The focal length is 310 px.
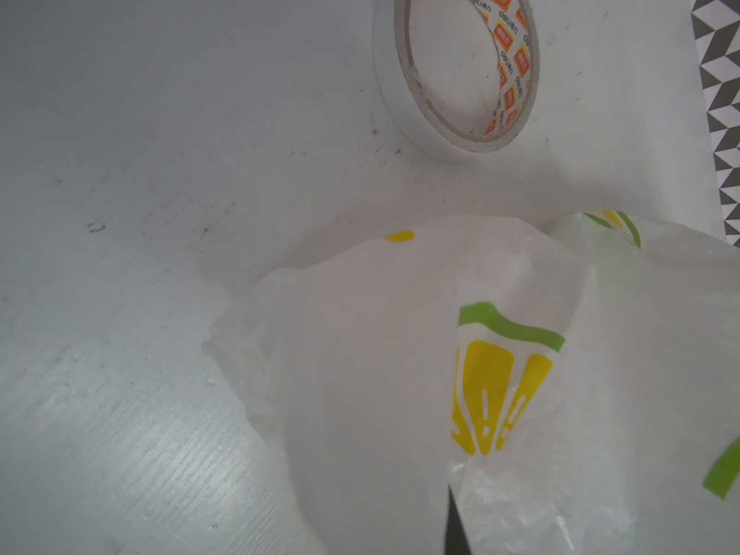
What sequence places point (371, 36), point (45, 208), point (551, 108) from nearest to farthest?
1. point (45, 208)
2. point (371, 36)
3. point (551, 108)

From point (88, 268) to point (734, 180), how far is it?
0.59m

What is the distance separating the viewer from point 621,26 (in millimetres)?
241

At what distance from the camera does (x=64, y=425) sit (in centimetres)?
13.6

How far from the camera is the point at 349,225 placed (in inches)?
6.71

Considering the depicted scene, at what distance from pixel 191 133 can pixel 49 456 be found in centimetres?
13.0

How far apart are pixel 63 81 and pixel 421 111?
0.431 ft

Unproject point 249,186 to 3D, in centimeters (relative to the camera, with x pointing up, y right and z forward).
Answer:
(3.8, -5.2, 15.3)

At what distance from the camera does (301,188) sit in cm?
16.1

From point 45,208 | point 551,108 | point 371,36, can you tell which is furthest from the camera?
point 551,108

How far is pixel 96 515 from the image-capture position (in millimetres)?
142

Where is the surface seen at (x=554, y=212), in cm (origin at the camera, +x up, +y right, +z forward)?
(4.8, 14.6, 22.9)

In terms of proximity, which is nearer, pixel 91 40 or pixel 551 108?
pixel 91 40

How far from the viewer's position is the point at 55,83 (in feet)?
0.43

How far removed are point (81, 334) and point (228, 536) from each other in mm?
111

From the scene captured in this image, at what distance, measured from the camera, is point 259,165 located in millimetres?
154

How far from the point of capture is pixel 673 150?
0.29 meters

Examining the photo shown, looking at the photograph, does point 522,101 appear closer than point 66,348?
No

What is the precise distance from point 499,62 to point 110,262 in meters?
0.22

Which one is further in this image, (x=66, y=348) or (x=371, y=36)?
(x=371, y=36)

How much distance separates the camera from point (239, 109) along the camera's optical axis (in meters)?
0.15

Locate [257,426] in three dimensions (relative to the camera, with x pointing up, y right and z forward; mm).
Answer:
(-70, -54, 159)
